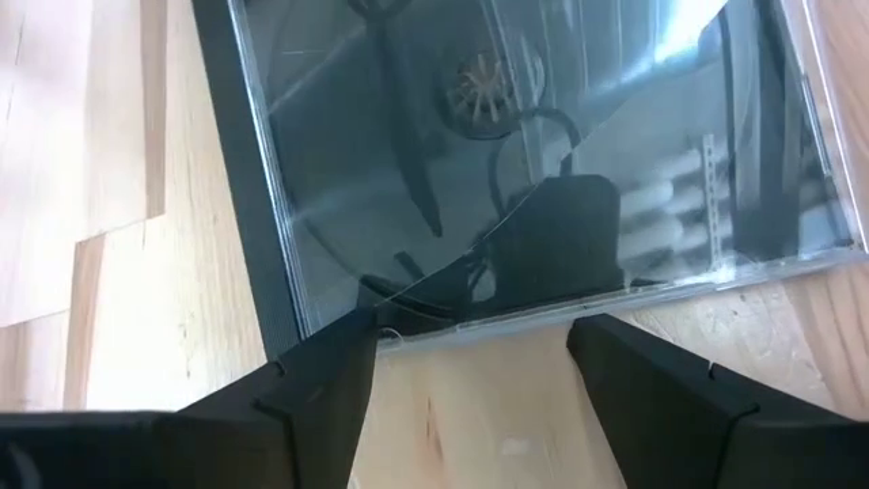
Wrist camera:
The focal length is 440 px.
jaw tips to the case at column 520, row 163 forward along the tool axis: 1 cm.
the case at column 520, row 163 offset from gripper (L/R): 1 cm right.
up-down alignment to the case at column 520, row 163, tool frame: 4 cm up.
